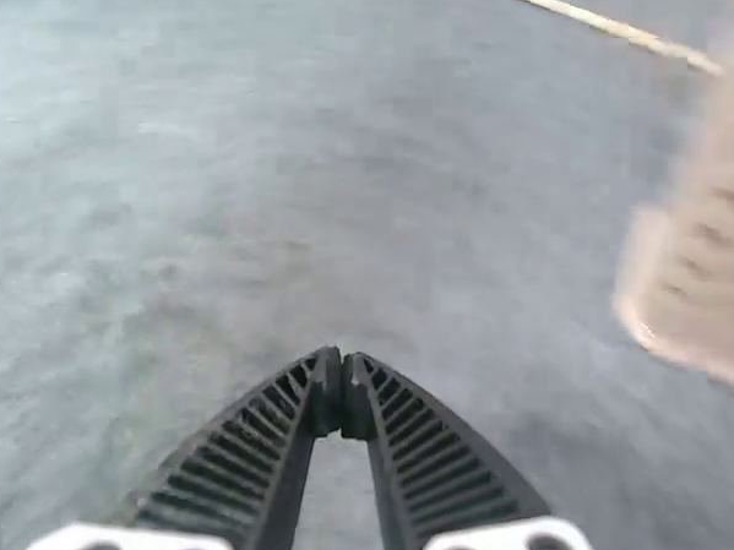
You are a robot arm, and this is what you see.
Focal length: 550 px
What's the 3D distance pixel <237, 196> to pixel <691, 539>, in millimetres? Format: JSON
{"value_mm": 228}
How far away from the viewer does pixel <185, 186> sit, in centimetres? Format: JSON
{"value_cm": 27.8}
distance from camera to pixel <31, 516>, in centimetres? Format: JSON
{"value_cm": 20.0}
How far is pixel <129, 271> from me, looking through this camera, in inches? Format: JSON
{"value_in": 10.0}
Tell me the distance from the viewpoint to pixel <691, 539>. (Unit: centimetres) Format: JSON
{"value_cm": 17.1}
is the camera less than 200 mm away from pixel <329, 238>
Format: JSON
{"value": false}
